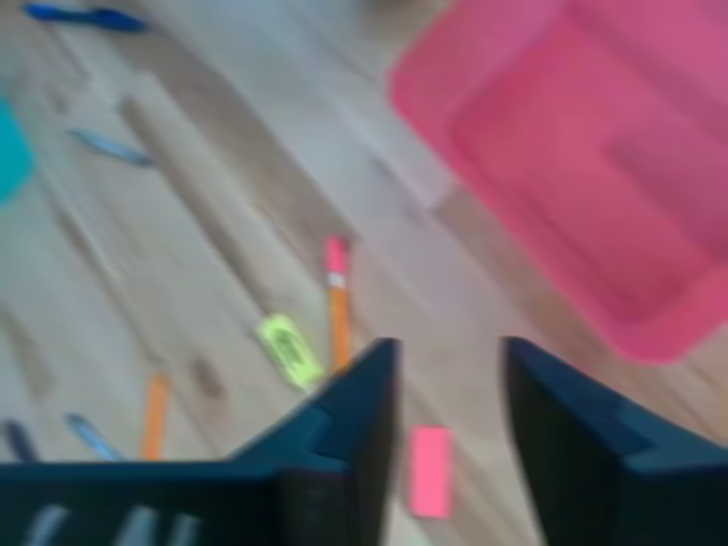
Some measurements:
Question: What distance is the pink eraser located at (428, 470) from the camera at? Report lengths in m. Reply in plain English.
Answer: About 0.288 m.

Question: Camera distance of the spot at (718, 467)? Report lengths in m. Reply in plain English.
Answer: The camera is 0.041 m from the spot at (718, 467).

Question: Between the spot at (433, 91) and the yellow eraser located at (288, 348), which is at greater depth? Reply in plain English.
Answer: The yellow eraser located at (288, 348) is the more distant one.

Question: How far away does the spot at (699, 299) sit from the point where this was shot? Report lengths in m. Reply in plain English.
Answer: The depth is 0.241 m.

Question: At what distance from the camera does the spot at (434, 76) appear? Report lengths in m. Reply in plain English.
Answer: About 0.268 m from the camera.

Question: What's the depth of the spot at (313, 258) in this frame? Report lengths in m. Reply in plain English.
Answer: About 0.333 m from the camera.

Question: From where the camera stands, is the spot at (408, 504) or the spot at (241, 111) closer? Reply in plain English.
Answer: The spot at (408, 504) is in front.

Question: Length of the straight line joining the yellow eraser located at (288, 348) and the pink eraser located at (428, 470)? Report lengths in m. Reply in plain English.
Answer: approx 0.119 m

